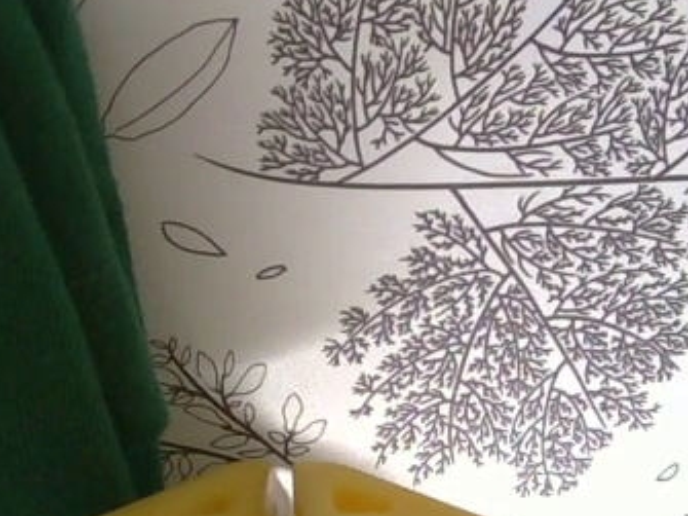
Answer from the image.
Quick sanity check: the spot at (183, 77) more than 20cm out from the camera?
no
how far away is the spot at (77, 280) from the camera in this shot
The spot at (77, 280) sits about 8.6cm away.
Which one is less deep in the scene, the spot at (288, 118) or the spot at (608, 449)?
The spot at (288, 118) is closest.
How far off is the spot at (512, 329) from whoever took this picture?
Around 11.6cm.
